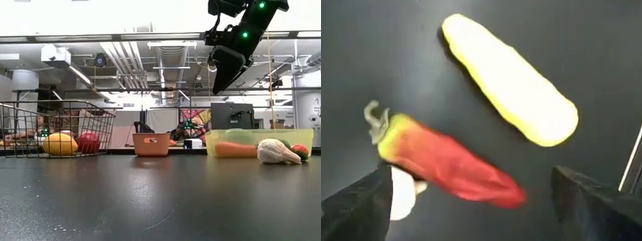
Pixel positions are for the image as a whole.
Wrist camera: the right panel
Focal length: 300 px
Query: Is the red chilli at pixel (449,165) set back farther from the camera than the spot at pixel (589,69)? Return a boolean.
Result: False
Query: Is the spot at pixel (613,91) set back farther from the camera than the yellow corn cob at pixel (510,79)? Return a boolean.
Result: True
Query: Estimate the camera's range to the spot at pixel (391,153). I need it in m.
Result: 0.194 m.
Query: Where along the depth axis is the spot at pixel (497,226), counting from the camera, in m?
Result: 0.253 m.
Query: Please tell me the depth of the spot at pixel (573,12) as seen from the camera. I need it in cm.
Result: 25.3 cm.
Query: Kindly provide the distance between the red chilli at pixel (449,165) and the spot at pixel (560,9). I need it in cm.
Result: 15.5 cm.
